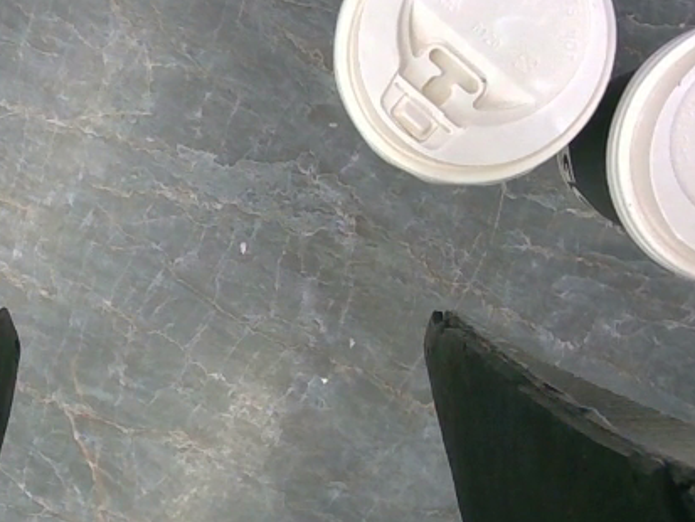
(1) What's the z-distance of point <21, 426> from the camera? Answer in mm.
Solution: 375 millimeters
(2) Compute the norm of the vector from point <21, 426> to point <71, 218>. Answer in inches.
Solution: 4.7 inches
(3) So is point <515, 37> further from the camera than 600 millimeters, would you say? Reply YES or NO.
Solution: NO
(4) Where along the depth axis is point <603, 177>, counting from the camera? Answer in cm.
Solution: 28.4 centimeters
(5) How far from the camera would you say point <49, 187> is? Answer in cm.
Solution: 35.5 centimeters
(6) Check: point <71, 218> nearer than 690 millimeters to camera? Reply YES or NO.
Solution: YES
